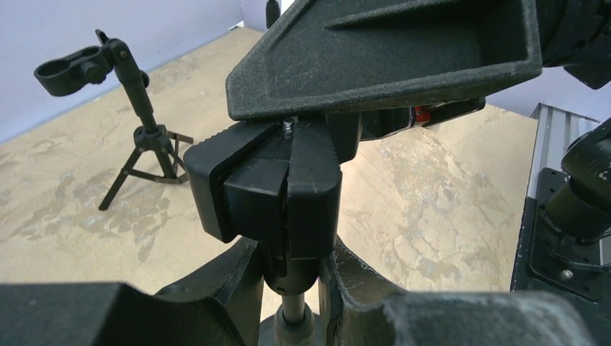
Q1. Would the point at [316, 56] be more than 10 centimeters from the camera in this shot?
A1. Nope

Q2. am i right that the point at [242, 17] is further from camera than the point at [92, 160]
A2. Yep

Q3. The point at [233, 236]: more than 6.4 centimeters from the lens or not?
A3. Yep

